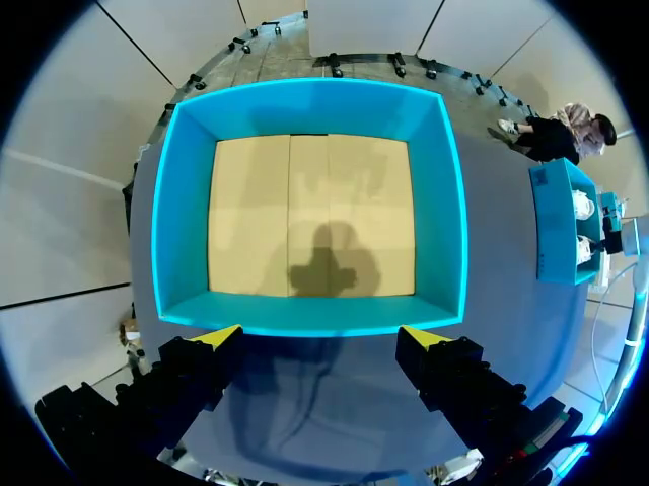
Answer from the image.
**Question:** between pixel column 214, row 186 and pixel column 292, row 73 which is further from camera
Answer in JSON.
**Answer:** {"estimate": "pixel column 292, row 73"}

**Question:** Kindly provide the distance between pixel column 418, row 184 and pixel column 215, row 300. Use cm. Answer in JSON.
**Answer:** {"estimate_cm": 36.7}

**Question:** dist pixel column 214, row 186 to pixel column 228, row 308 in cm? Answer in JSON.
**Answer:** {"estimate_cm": 21.6}

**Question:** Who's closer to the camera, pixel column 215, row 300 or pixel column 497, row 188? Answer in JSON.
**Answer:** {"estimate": "pixel column 215, row 300"}

